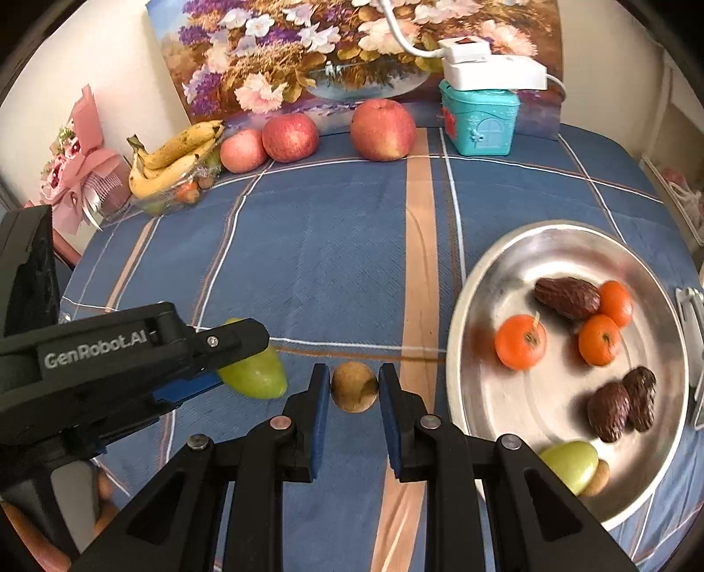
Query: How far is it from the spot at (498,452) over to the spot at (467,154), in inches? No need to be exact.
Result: 12 inches.
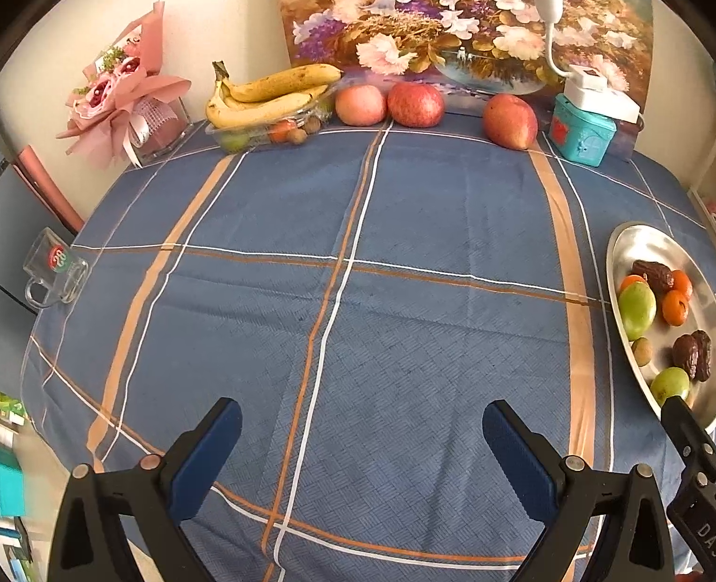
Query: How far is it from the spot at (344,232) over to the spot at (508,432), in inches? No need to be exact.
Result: 9 inches.
